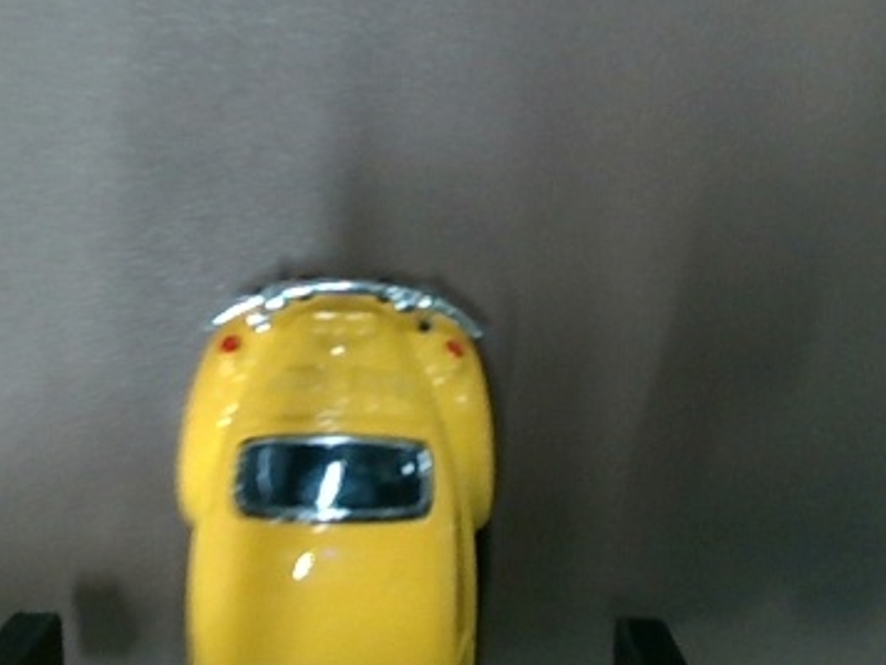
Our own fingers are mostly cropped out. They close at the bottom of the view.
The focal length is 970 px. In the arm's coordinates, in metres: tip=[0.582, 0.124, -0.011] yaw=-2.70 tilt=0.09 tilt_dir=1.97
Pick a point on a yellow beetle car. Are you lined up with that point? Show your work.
Yellow beetle car: pixel (336, 450)
Where the gripper would land: (341, 639)
Error right in the image: about 0.004 m
Error up in the image: about 0.048 m
Image right, in the arm's axes = (cos(yaw), sin(yaw)) = (cos(-2.70), sin(-2.70)) = (-0.904, -0.427)
Image up, in the arm's axes = (-sin(yaw), cos(yaw)) = (0.427, -0.904)
Move = error right * image right + error up * image up = 0.004 * (-0.904, -0.427) + 0.048 * (0.427, -0.904) = (0.017, -0.045) m
Goal = tip + move = (0.582, 0.124) + (0.017, -0.045) = (0.599, 0.079) m
Length of the move = sqrt(0.017^2 + (-0.045)^2) = 0.048 m
Lined up (within 0.02 m)? 0.048 >= 0.02, so no
